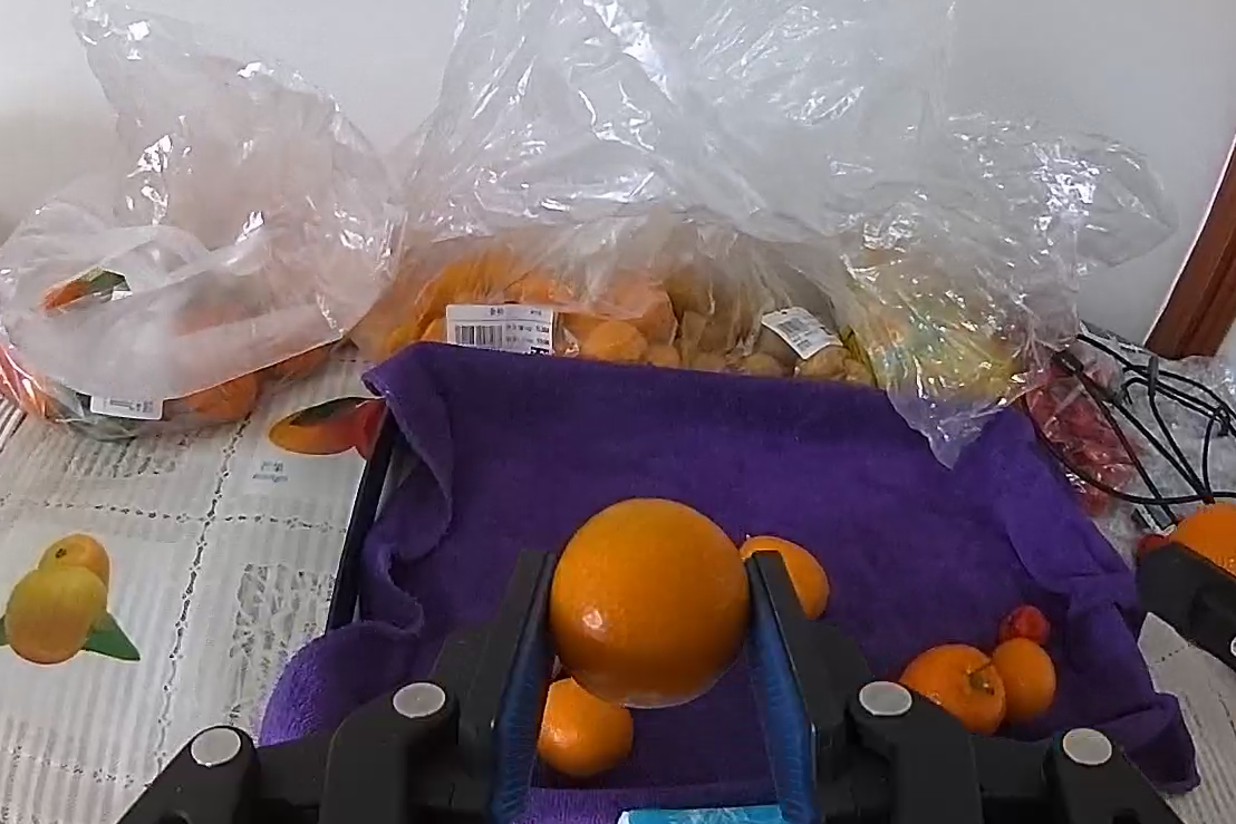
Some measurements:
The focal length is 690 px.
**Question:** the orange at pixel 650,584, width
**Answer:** roughly 0.031m

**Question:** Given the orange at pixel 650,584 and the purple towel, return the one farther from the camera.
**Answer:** the purple towel

